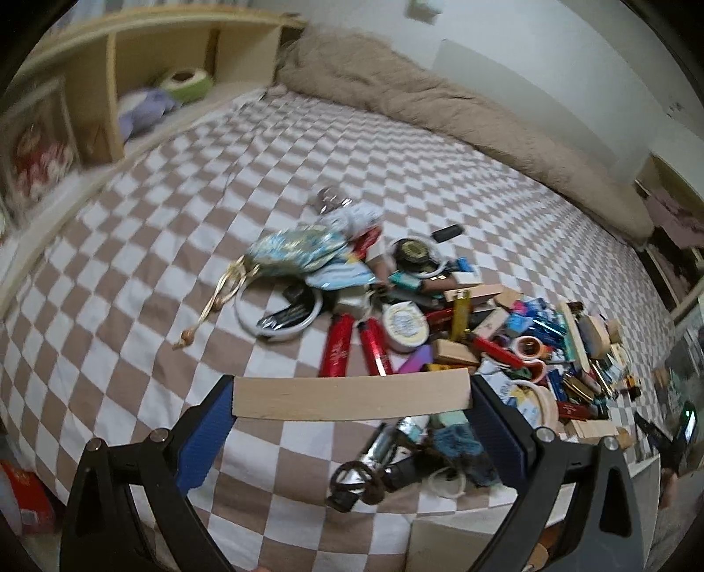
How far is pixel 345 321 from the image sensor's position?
10.14 inches

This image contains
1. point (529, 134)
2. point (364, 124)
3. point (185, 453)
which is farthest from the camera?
point (529, 134)

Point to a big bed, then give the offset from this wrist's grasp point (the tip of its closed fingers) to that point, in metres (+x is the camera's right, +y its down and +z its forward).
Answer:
(154, 273), offset (-0.200, -0.064, 0.095)

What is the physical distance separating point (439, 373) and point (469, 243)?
1.265 feet

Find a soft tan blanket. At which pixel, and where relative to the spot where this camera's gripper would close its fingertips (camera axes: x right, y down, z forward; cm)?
(440,101), offset (33.1, -75.7, 61.0)

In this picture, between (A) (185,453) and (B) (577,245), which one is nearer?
(A) (185,453)

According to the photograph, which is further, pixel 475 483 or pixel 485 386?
pixel 475 483

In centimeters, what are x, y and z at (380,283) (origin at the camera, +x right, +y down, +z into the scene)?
(3.1, -1.8, 26.7)

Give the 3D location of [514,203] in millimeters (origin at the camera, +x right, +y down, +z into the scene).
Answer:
(445, -262, 595)

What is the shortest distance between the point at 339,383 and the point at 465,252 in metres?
0.375

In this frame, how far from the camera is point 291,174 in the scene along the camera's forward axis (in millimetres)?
410

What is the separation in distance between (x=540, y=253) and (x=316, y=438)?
572mm

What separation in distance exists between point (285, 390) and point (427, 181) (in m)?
0.555

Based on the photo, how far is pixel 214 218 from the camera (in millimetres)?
296

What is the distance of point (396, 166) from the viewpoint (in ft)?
1.767

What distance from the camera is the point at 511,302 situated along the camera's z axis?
0.339 m

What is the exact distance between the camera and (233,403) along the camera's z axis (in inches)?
3.92

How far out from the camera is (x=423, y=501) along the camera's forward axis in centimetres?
17.3

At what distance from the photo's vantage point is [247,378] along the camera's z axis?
0.104 m
